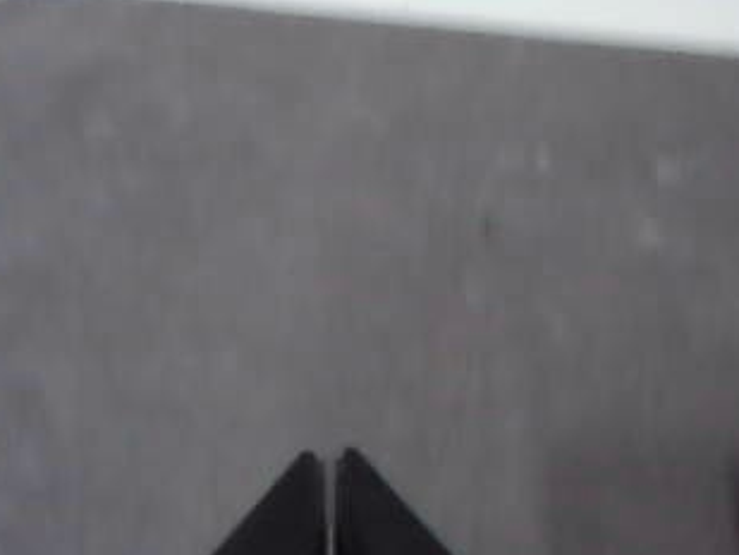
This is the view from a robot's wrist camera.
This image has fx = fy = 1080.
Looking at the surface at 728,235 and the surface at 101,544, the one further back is the surface at 728,235.
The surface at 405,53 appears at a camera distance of seven hundred nine millimetres.
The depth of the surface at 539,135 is six hundred fifteen millimetres.
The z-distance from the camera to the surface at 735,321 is four hundred seventy-two millimetres.
